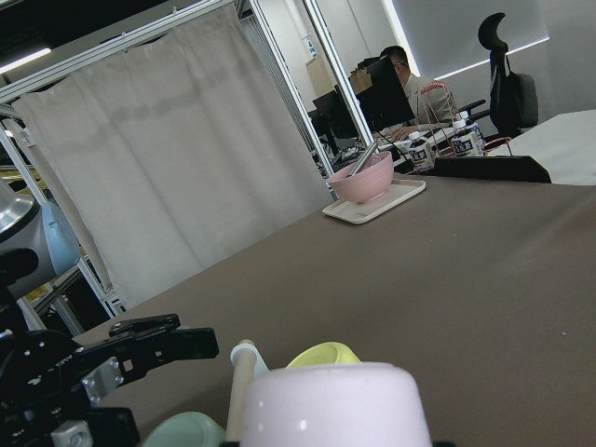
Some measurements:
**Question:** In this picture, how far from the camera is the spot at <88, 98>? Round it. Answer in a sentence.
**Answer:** Seen from the camera, the spot at <88, 98> lies at a depth of 182 centimeters.

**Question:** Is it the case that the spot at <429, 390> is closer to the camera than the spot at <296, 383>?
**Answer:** no

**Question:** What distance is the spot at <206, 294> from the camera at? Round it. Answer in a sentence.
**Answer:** The depth of the spot at <206, 294> is 112 centimeters.

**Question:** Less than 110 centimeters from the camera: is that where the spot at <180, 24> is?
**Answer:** no

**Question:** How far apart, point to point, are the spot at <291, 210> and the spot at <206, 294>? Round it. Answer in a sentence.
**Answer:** The straight-line distance between the spot at <291, 210> and the spot at <206, 294> is 98 centimeters.

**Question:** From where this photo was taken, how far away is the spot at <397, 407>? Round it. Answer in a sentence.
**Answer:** Measured from the camera, the spot at <397, 407> is 11 centimeters away.

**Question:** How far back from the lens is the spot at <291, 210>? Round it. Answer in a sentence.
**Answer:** From where the picture was taken, the spot at <291, 210> is about 205 centimeters away.

